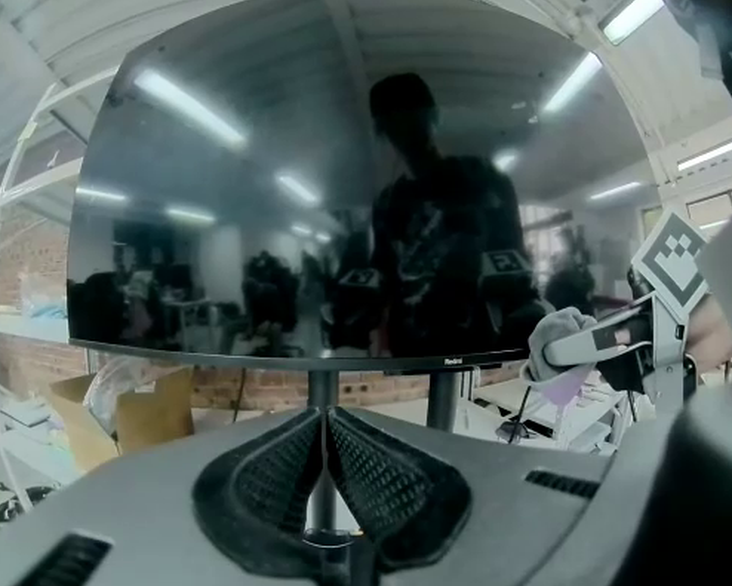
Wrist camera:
For the whole TV seen at (340, 177) versus the cardboard box seen at (134, 405), the deeper object is the cardboard box.
The estimated distance from the whole TV seen at (340, 177) to the spot at pixel (215, 153) is 18.7 centimeters.
The distance of the spot at pixel (356, 457) from the cardboard box seen at (134, 405) is about 66.7 centimeters.
From the camera's viewpoint, the farther of the spot at pixel (356, 457) and the spot at pixel (142, 416) is the spot at pixel (142, 416).
From the camera, the spot at pixel (286, 387) is more distant than the spot at pixel (495, 171) by 77.3 centimeters.
Comparing how far the spot at pixel (380, 469) and the spot at pixel (388, 407) are from the camera, the farther is the spot at pixel (388, 407).
The spot at pixel (215, 153) lies at roughly 24.2 centimeters from the camera.
